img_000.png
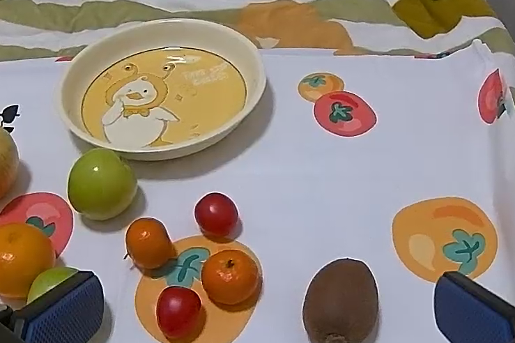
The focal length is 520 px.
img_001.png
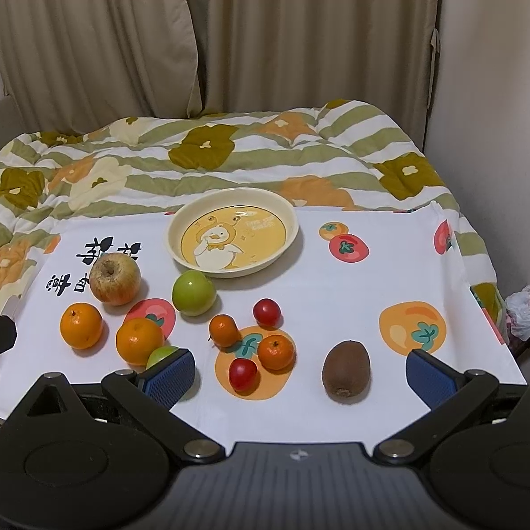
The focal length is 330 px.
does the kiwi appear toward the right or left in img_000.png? right
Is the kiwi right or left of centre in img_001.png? right
